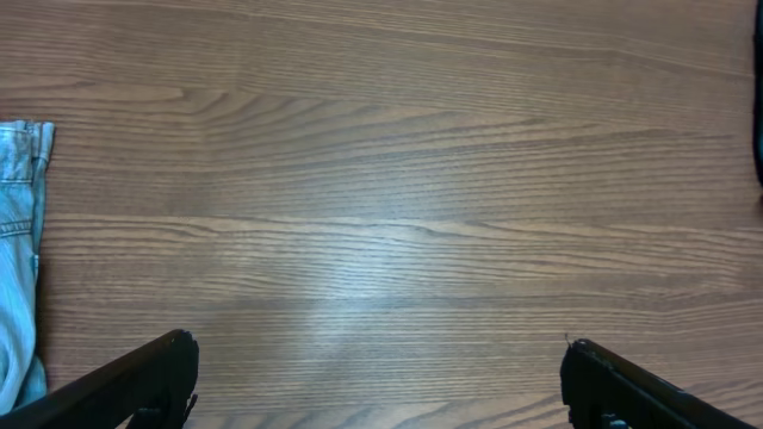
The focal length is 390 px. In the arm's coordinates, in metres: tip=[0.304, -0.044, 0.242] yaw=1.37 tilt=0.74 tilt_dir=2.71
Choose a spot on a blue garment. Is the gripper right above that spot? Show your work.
Blue garment: at (25, 136)
Going straight down, the gripper lands at: (321, 326)
Gap right in the image ≈ -0.231 m
Gap up in the image ≈ 0.135 m
Image right, in the arm's axes = (cos(yaw), sin(yaw)) = (cos(1.37), sin(1.37)) = (0.199, 0.980)
Image up, in the arm's axes = (-sin(yaw), cos(yaw)) = (-0.980, 0.199)
Move = gap right × image right + gap up × image up = -0.231 × (0.199, 0.980) + 0.135 × (-0.980, 0.199) = (-0.178, -0.200) m
Target = tip + move = (0.304, -0.044) + (-0.178, -0.200) = (0.126, -0.244) m
Distance to move = √((-0.178)² + (-0.200)²) = 0.268 m
Lined up (within 0.02 m)? 0.268 ≥ 0.02, so no
